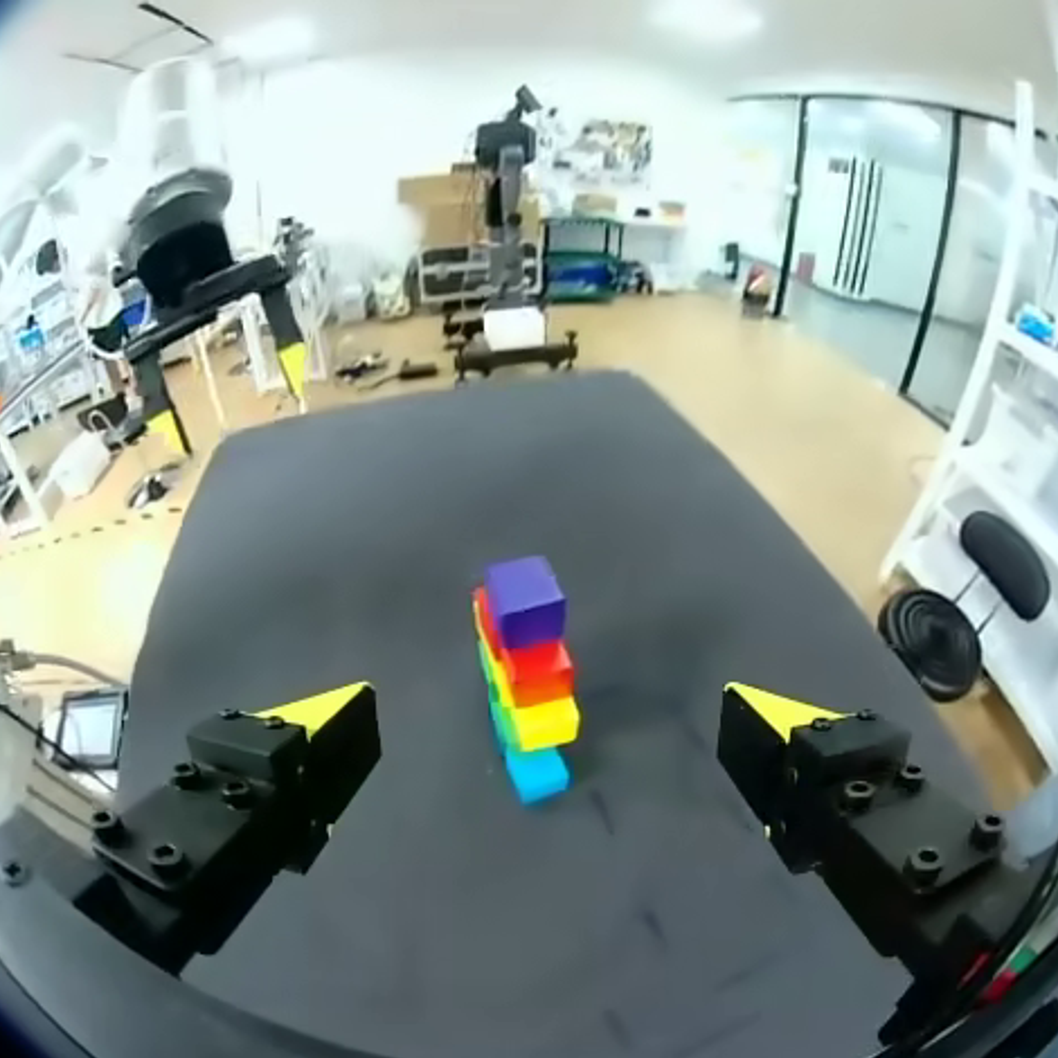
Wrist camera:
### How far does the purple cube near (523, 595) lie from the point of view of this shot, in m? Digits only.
0.207

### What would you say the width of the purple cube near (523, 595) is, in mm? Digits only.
31

